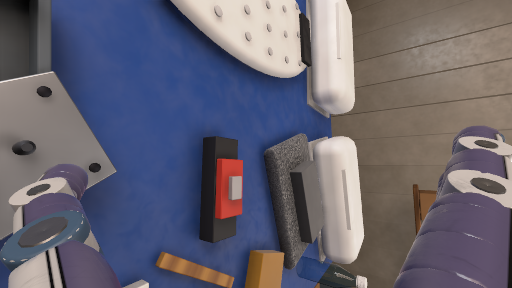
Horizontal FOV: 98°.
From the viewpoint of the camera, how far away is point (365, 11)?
100.31 inches

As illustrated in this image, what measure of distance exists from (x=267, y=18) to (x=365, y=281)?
2.382ft

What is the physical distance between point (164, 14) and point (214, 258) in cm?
43.1

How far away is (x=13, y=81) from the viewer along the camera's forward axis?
185 mm

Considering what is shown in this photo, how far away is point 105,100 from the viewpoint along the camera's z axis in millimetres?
282

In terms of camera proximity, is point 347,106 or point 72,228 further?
point 347,106

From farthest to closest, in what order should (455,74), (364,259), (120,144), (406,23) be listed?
(364,259)
(406,23)
(455,74)
(120,144)

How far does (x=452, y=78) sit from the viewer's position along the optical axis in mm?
2106

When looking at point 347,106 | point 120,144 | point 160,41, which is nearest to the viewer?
point 120,144

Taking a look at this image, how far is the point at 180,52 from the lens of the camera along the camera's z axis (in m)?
0.380

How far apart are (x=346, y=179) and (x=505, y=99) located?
221.5cm

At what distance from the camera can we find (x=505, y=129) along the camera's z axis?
1.904m

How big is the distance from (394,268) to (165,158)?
9.414ft

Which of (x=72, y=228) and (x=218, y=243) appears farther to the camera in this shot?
(x=218, y=243)

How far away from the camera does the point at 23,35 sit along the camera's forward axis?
221 mm

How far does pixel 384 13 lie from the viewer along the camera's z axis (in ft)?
7.999

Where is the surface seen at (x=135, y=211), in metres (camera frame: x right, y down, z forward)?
(-0.164, 0.092, 0.304)

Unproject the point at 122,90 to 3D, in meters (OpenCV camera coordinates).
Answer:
(-0.179, -0.072, 0.300)

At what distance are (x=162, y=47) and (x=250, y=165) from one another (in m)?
0.297

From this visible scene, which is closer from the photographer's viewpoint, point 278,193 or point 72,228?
point 72,228

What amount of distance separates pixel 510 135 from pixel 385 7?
1.688 meters

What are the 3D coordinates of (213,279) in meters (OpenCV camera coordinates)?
(-0.075, 0.239, 0.394)

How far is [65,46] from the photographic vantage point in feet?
0.827
